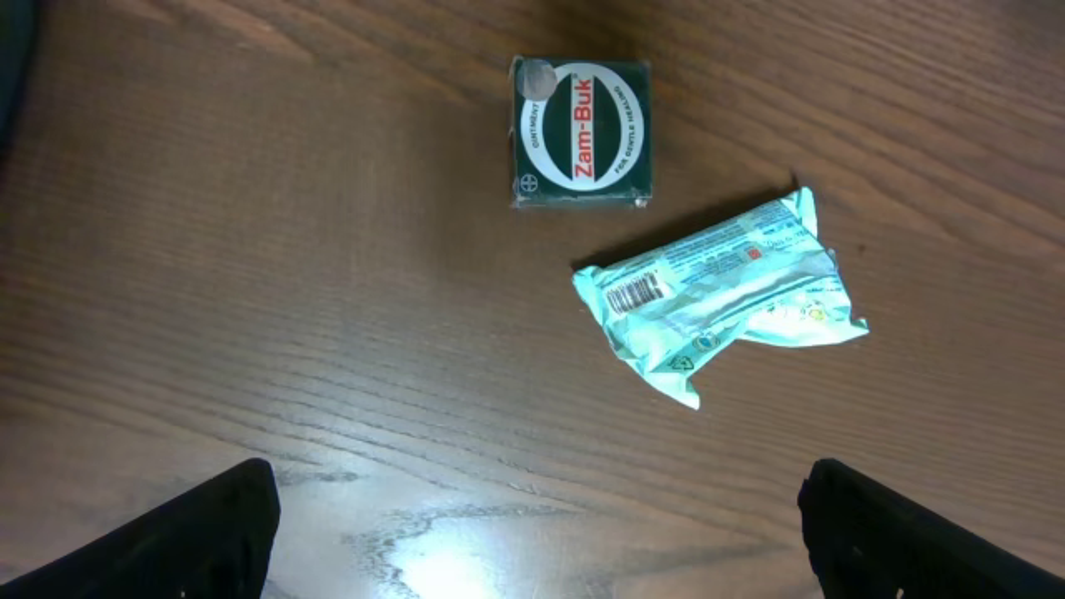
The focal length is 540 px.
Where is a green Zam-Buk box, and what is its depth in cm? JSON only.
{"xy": [583, 99], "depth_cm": 23.8}
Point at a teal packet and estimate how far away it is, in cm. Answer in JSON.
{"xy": [741, 282], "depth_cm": 24.0}
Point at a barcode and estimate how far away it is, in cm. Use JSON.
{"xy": [638, 292], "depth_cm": 24.4}
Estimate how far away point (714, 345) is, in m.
0.236
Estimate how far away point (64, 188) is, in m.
0.232
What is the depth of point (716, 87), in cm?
27.2
